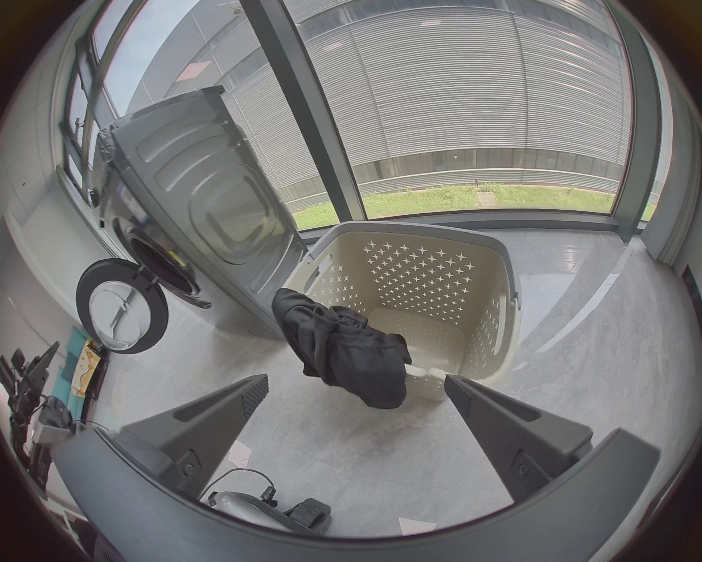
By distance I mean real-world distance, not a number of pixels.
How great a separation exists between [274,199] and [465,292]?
2.119 ft

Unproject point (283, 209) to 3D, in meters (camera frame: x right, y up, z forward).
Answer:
(-0.250, 0.261, 0.650)

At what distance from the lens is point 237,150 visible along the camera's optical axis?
1.457 ft

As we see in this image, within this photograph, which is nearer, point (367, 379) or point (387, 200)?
point (367, 379)

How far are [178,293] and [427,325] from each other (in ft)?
3.221

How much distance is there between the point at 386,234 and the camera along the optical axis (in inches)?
15.73

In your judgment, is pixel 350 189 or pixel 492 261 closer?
pixel 492 261

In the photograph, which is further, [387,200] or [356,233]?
[387,200]

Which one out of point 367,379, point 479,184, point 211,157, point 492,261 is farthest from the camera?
point 479,184

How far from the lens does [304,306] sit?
0.314m

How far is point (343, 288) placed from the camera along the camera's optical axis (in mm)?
502

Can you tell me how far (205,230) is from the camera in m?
0.384

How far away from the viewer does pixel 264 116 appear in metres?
0.591

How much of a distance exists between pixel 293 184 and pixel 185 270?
2.076ft

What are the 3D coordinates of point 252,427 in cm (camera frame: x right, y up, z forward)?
(-33.7, -50.3, 50.0)

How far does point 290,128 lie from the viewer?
2.060 ft

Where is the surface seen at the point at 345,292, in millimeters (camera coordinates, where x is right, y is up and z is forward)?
(-16, -32, 514)

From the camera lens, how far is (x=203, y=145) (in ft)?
1.123

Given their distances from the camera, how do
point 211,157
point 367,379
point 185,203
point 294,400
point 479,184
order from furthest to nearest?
point 479,184, point 294,400, point 211,157, point 185,203, point 367,379

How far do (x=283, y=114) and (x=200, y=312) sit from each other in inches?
36.81

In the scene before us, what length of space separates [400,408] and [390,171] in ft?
2.762

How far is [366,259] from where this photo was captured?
0.489 m

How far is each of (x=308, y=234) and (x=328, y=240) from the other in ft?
2.150
